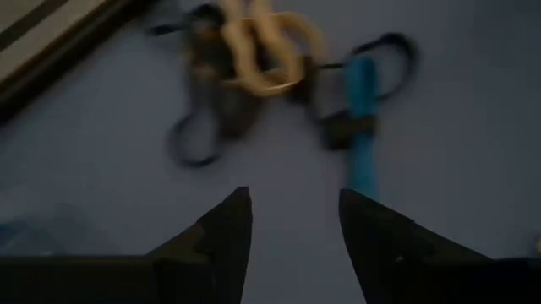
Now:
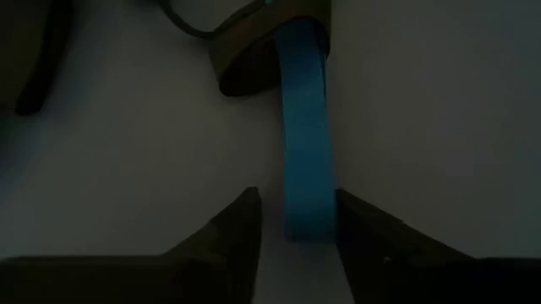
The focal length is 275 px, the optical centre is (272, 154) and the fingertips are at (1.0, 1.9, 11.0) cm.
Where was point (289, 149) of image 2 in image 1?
[353, 179]
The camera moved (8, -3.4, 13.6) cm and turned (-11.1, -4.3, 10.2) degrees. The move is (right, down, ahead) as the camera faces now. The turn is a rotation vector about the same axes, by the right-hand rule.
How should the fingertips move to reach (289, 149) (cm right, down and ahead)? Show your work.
Match in image 1: (353, 179)
Lens distortion: small
With the camera's turn undone = (353, 179) rotated by (11.1, 4.3, -10.2) degrees = (375, 109)
Disparity in x = 375 - 289 = 86 px
Pixels from centre = 375 - 272 = 103 px
Depth = (focal length * move right - pixels from centre * move ahead) / disparity = (275 * 8 - 103 * 13.6) / 86 = (2200 - 1400.8) / 86 = 799.2 / 86 = 9.3 cm
Right of the camera = (x - centre x) * depth / focal length = (289 - 272) * 9.3 / 275 = 0.6 cm
Down from the camera = (y - centre y) * depth / focal length = (149 - 154) * 9.3 / 275 = -0.2 cm
Offset = (right, down, depth) - fingertips = (0.6, -0.2, 9.3) - (1.0, 1.9, 11.0) = (-0.4, -2.1, -1.7) cm
Between the fingers? no
